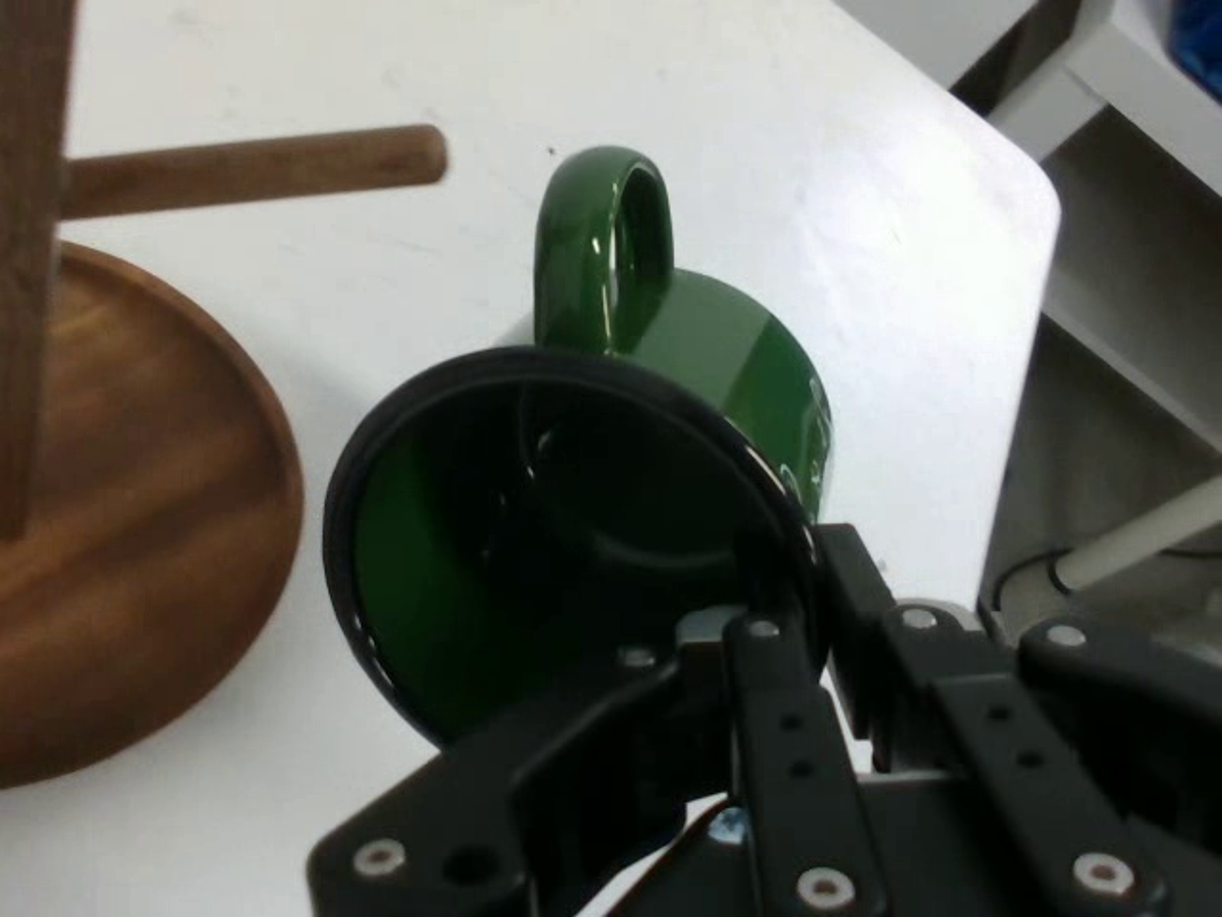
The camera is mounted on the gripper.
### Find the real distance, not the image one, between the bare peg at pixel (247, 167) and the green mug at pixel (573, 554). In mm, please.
The distance is about 102mm.

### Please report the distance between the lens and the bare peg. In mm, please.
The depth is 181mm.

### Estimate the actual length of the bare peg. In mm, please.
59mm, roughly.

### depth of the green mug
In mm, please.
241mm from the camera.

